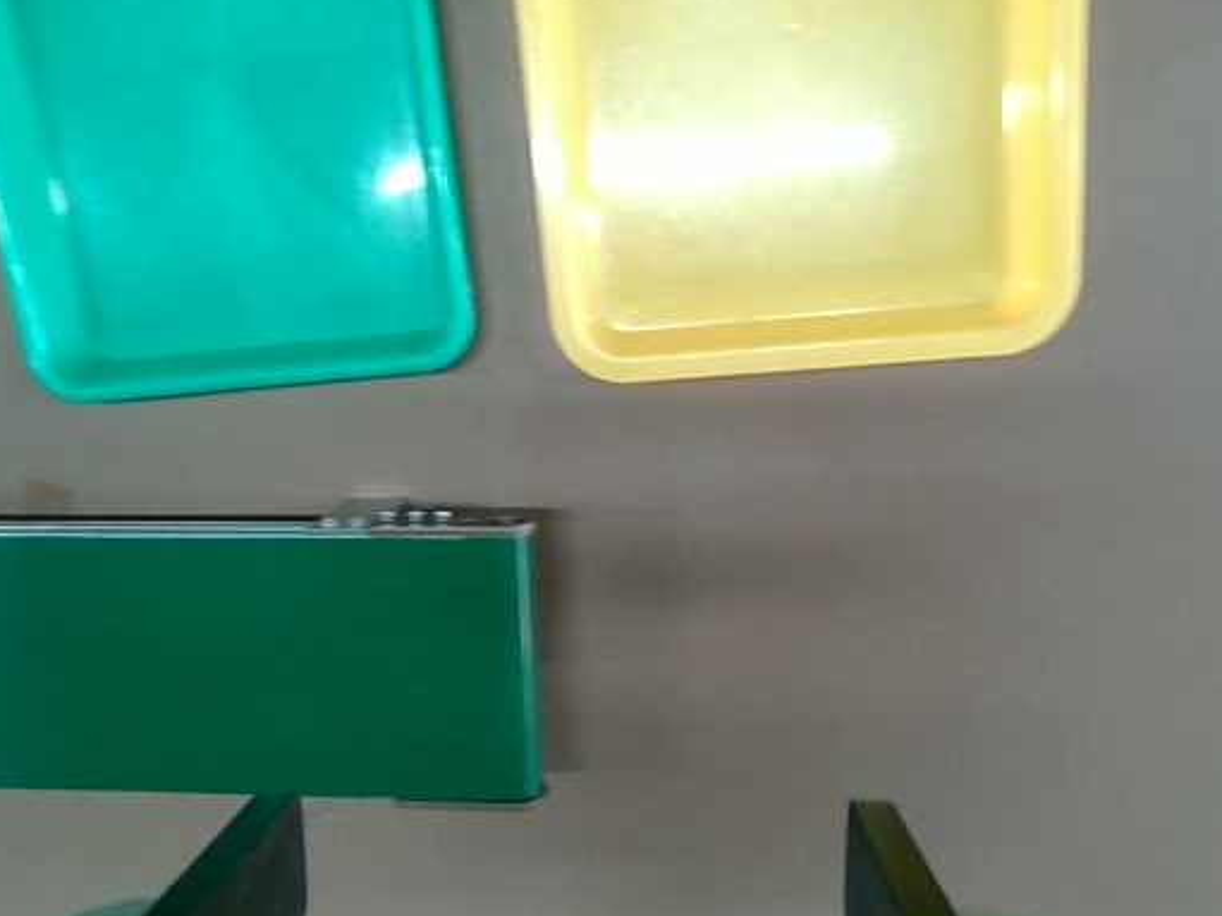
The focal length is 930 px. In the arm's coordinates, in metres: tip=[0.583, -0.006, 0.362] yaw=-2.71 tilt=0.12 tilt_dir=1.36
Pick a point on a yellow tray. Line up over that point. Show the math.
Yellow tray: at (807, 118)
Spot straight below the gripper: (664, 457)
Error right in the image ≈ 0.074 m
Error up in the image ≈ 0.176 m
Image right, in the arm's axes = (cos(yaw), sin(yaw)) = (cos(-2.71), sin(-2.71)) = (-0.908, -0.418)
Image up, in the arm's axes = (-sin(yaw), cos(yaw)) = (0.418, -0.908)
Move = error right · image right + error up · image up = 0.074 · (-0.908, -0.418) + 0.176 · (0.418, -0.908) = (0.006, -0.191) m
Target = tip + move = (0.583, -0.006) + (0.006, -0.191) = (0.589, -0.197) m
Length of the move = √(0.006² + (-0.191)²) = 0.191 m
Already lined up (within 0.02 m)? 0.191 ≥ 0.02, so no
